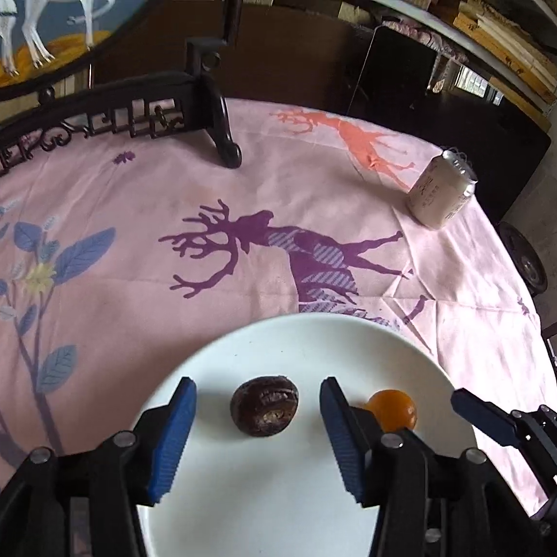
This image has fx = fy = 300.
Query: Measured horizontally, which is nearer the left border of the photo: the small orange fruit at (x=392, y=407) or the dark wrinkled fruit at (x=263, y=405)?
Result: The dark wrinkled fruit.
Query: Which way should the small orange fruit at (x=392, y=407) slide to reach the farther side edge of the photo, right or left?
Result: Left.
